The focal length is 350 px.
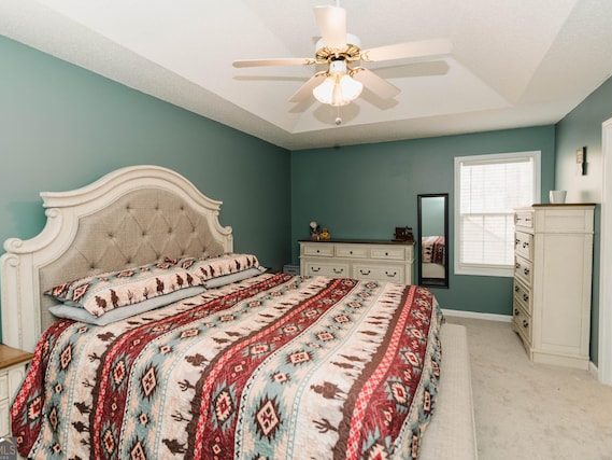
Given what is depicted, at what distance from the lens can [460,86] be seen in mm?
3549

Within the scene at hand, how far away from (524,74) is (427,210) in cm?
224

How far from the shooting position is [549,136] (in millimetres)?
4287

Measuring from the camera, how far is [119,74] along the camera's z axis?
8.32 ft

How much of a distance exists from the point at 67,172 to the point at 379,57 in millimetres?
2116

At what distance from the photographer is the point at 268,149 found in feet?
16.0

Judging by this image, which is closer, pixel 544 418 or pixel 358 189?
pixel 544 418

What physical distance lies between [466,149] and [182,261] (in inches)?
149

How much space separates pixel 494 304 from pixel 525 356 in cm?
120

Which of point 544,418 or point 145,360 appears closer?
point 145,360

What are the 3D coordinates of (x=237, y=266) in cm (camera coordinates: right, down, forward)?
(-60, 32, 306)

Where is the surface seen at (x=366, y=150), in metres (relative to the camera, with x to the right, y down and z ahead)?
(0.87, -1.16, 5.17)

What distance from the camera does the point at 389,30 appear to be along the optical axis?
2.80 metres

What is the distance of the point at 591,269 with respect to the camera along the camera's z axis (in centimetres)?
313

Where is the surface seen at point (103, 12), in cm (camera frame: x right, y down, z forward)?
(-114, -122, 195)

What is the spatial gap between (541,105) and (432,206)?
172cm

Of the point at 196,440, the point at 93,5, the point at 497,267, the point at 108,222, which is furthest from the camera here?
the point at 497,267

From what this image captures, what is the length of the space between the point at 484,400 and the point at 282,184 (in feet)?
12.0

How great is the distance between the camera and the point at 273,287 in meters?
2.87

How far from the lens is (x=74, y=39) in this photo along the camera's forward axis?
2.04m

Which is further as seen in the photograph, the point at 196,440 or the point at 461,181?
the point at 461,181

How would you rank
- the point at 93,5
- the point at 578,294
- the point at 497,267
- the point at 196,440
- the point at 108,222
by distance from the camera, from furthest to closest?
the point at 497,267, the point at 578,294, the point at 108,222, the point at 93,5, the point at 196,440

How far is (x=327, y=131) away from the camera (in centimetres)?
446
